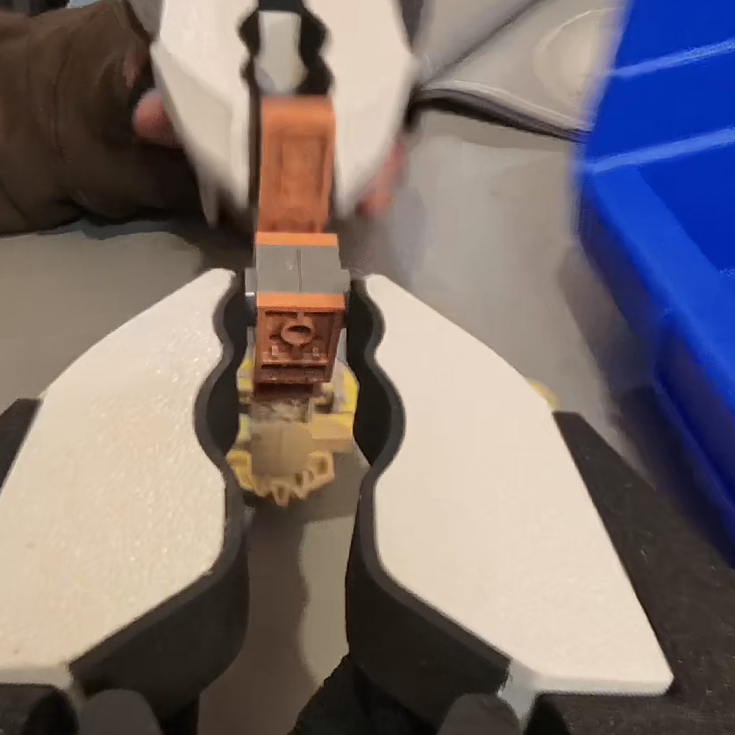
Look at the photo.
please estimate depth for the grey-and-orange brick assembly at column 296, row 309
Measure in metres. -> About 0.127 metres
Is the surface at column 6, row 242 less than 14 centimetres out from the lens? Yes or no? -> No
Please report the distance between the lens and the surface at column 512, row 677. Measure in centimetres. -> About 6.7 centimetres
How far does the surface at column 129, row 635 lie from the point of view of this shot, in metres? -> About 0.065 metres
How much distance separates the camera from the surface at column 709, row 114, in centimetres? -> About 20.5 centimetres
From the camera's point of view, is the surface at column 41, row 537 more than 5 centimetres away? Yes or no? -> Yes
